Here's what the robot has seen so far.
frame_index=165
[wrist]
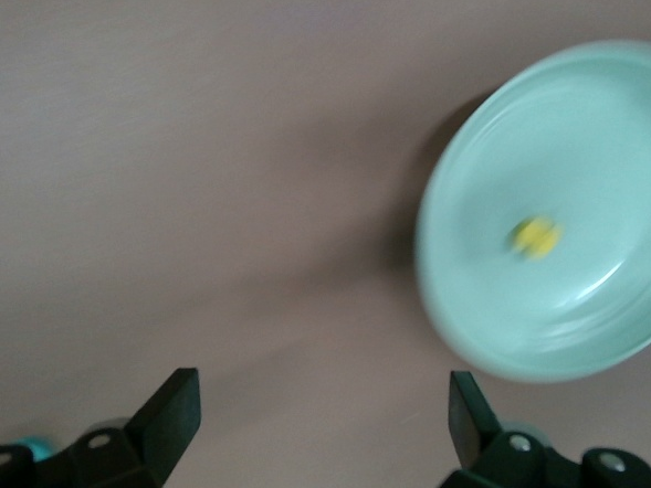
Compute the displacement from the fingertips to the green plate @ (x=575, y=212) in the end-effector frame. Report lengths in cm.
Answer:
Right: 14.8 centimetres, up: 5.5 centimetres, forward: 10.8 centimetres.
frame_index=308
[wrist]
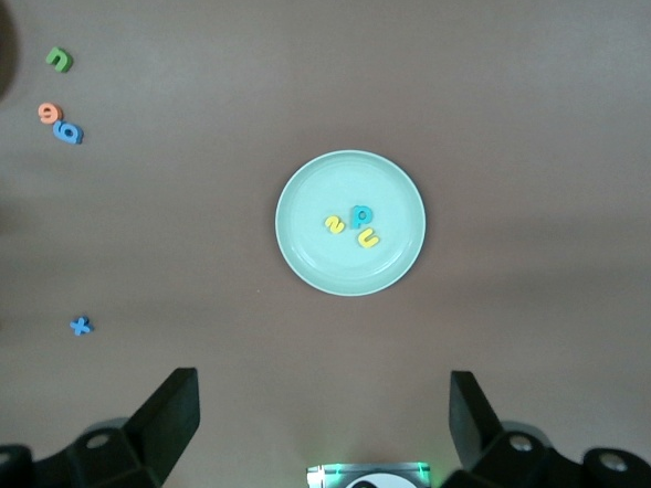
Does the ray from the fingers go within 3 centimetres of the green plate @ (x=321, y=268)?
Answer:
No.
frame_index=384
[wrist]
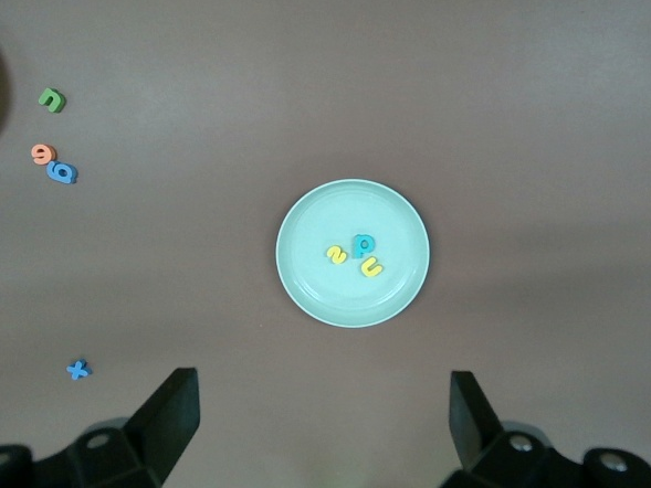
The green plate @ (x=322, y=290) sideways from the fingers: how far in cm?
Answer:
Left: 3.2 centimetres.
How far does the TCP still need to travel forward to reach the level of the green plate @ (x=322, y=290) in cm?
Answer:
41.3 centimetres.
